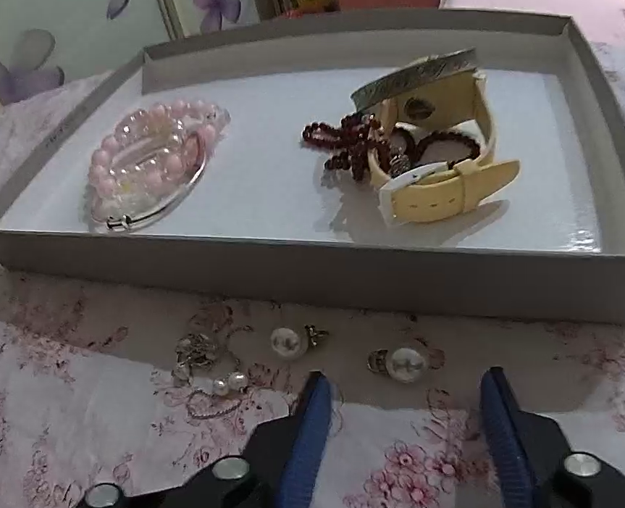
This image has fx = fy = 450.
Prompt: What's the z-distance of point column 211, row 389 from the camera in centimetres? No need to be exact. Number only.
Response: 14

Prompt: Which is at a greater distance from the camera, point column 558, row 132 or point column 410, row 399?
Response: point column 558, row 132

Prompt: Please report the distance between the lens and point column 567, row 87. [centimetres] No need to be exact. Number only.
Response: 21

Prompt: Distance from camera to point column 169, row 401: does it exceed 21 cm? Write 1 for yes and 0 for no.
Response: 0

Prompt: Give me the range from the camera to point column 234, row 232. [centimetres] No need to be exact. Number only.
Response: 19

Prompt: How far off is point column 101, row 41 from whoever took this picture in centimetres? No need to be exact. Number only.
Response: 116

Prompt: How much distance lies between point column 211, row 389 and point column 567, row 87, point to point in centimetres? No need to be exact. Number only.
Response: 24

